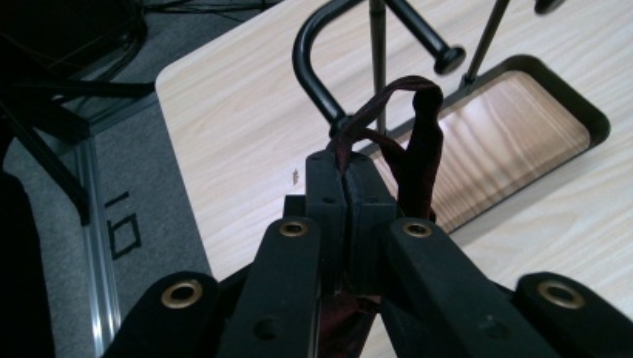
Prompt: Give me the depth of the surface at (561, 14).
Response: 32.1 centimetres, roughly.

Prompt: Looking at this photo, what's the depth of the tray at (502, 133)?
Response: Around 28.6 centimetres.

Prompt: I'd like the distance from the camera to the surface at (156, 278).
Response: About 102.3 centimetres.

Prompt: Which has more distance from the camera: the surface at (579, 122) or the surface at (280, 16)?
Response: The surface at (280, 16) is farther.

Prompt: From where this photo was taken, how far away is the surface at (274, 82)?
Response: Close to 37.1 centimetres.

